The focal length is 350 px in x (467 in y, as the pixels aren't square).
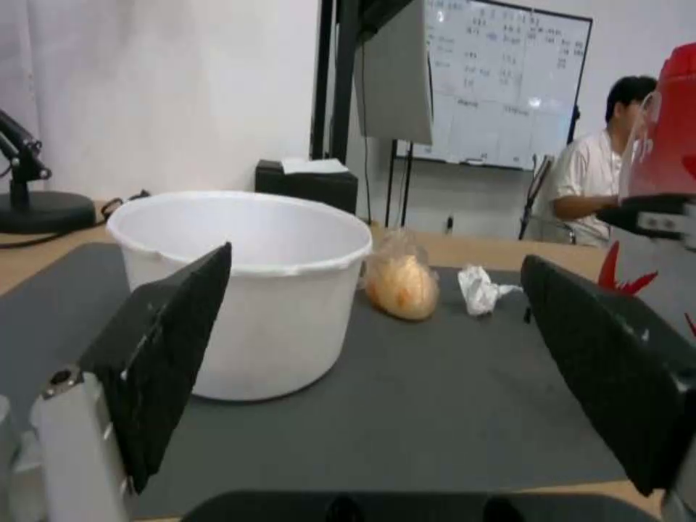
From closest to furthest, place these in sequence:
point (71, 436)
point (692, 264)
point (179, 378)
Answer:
point (71, 436) < point (179, 378) < point (692, 264)

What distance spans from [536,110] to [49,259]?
3.338 metres

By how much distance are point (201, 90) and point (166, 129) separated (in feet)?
0.327

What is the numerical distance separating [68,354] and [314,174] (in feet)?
1.428

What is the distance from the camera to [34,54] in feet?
2.302

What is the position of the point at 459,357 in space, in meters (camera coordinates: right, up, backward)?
(0.119, -0.075, -0.371)

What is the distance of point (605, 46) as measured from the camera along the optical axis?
2944 mm

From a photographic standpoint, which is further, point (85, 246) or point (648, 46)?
point (648, 46)

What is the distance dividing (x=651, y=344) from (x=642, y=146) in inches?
19.38

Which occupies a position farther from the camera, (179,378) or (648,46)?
(648,46)

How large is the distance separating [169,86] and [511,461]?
0.798m

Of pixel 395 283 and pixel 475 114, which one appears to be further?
pixel 475 114

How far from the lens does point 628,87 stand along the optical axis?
191.1cm

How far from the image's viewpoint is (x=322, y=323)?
11.00 inches

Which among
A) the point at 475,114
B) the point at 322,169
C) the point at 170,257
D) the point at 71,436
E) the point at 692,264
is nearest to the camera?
the point at 71,436

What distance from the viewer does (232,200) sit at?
414mm

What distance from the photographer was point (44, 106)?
2.377ft

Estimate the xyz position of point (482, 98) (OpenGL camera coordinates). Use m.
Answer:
(1.106, 1.001, -2.853)

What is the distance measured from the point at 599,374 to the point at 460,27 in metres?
3.031

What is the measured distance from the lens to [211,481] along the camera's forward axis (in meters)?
0.214

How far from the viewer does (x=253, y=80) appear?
0.763 m

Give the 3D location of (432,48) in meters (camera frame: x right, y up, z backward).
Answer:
(0.659, 1.226, -2.689)

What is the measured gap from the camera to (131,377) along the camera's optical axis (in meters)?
0.071
